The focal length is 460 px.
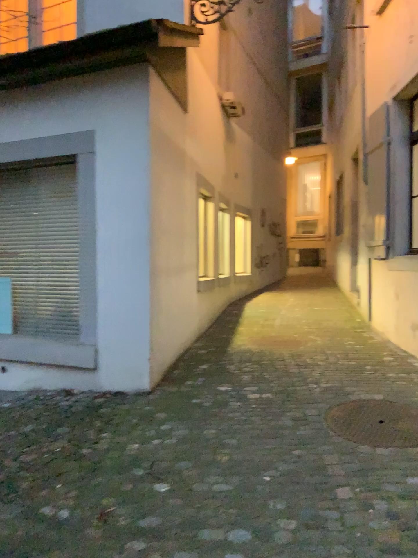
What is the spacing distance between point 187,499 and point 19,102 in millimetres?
3691

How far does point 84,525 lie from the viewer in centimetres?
219

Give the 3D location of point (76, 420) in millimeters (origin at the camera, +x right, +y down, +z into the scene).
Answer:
(-970, 1086, 3408)

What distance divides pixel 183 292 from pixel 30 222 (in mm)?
1654

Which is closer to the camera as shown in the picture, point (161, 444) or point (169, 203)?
point (161, 444)

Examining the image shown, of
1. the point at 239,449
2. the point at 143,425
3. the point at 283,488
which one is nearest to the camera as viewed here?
the point at 283,488

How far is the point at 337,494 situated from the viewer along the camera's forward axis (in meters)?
2.34

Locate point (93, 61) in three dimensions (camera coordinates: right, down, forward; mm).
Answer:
(-951, -1757, 3848)

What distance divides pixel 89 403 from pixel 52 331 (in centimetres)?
119

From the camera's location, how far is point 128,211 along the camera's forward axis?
389 cm

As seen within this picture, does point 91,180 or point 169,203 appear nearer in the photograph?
point 91,180

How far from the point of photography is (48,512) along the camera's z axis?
2307mm

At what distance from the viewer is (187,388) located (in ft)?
12.9

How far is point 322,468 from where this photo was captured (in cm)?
258

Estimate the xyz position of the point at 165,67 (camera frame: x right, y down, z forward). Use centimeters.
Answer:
(-41, -198, 448)

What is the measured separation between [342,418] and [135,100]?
2.96m

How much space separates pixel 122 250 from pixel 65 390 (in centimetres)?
138

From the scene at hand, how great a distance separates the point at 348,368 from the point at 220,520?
240 cm

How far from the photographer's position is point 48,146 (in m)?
4.23

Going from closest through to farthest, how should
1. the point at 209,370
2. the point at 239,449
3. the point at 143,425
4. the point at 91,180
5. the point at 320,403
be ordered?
the point at 239,449 < the point at 143,425 < the point at 320,403 < the point at 91,180 < the point at 209,370

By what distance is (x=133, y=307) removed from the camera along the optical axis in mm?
3873

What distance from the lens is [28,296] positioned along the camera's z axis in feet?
15.1
